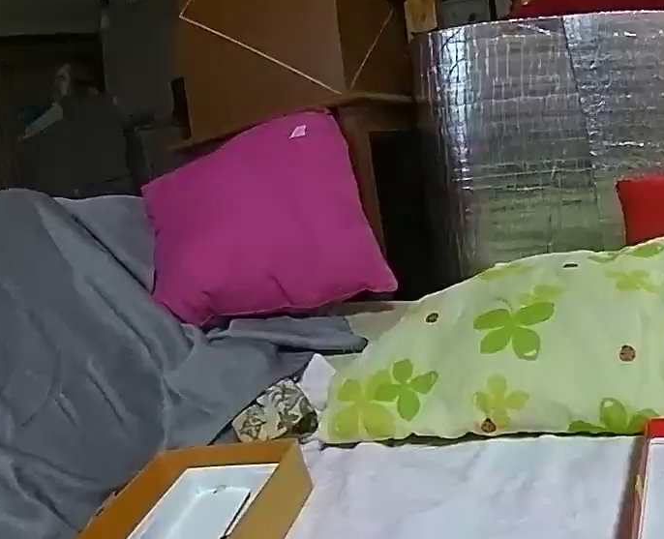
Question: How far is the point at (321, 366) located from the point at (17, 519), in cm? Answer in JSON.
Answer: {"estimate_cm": 47.7}

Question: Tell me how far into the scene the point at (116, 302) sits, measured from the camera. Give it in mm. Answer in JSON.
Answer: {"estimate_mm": 862}

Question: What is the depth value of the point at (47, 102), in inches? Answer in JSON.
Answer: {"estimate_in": 160.4}

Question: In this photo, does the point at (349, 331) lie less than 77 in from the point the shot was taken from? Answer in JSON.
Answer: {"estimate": true}

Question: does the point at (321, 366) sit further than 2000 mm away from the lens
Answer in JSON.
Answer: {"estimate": false}

